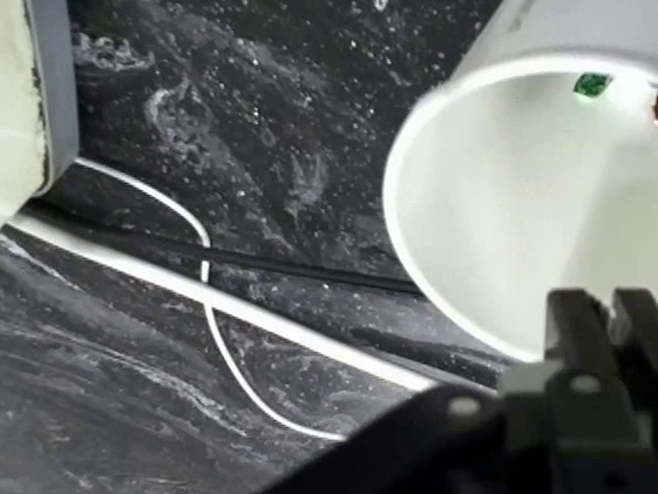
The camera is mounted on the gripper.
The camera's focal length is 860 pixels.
Question: Depth reading at the surface at [149, 41] (metres)? Just the number.
Answer: 0.32

Question: Checking: how far is the surface at [630, 433] from my camera right now (metres)? Just the number.
Answer: 0.10

Question: Give me the depth of the surface at [640, 44]. (Unit: metres) Just the number.
Answer: 0.15

Question: Give the depth of the surface at [100, 257] relative to the camera. (Unit: metres) Just the number.
Answer: 0.42

